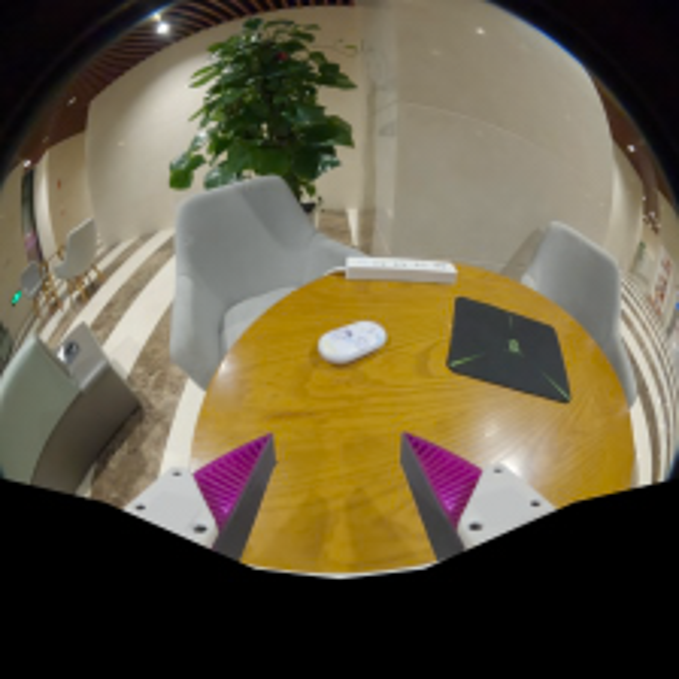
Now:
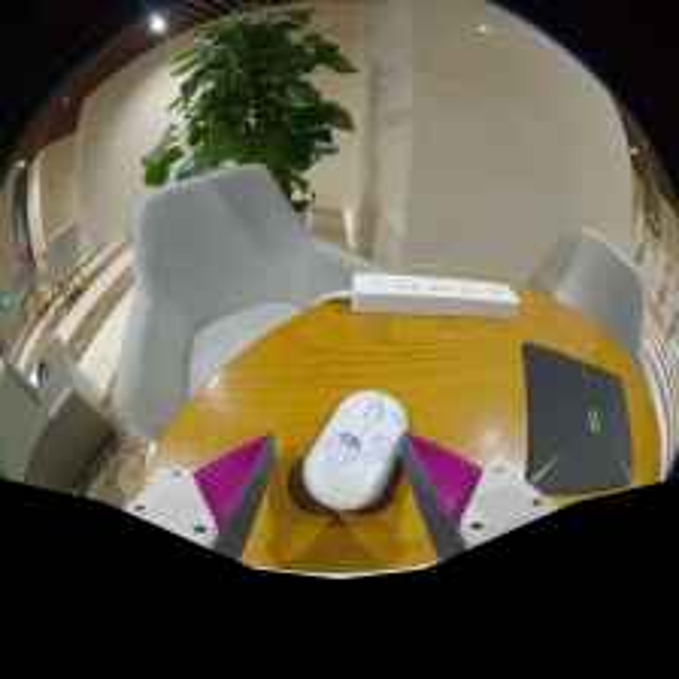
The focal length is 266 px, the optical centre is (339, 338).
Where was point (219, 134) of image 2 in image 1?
[240, 148]
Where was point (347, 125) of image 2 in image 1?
[347, 141]
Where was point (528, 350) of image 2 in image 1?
[460, 301]
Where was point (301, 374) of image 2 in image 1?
[317, 308]
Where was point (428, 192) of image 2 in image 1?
[410, 199]
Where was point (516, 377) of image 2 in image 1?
[447, 314]
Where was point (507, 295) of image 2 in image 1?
[448, 268]
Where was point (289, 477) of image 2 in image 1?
[310, 351]
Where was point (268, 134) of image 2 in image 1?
[280, 147]
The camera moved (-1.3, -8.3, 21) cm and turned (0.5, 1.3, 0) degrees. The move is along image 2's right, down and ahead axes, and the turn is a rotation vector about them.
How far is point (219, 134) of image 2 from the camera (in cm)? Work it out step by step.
In image 1: (240, 148)
Lens distortion: too large to triangulate
Depth ≈ 69.1 cm
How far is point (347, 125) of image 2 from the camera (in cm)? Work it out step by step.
In image 1: (347, 141)
Lens distortion: too large to triangulate
Depth ≈ 77.2 cm
